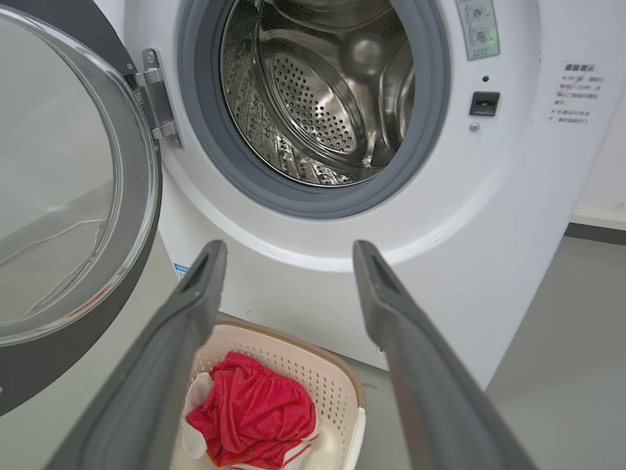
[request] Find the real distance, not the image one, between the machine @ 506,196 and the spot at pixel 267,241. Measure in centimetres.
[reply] That's roughly 33.8 centimetres.
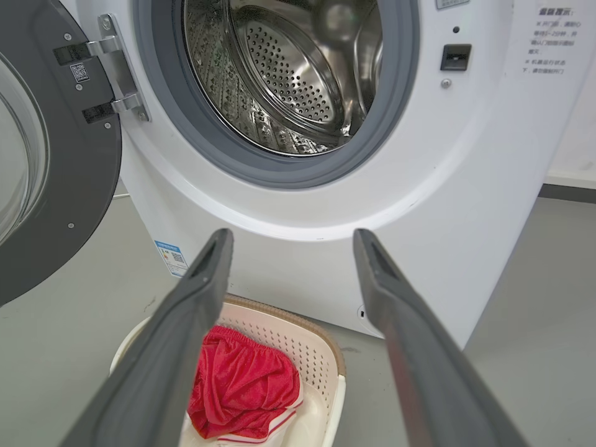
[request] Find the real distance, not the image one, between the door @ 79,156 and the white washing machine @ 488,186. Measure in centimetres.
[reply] That's roughly 49.9 centimetres.
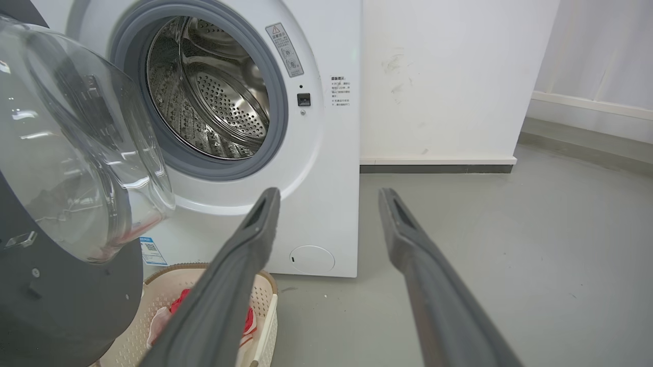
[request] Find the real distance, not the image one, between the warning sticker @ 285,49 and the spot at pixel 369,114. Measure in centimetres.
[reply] That's roughly 67.0 centimetres.
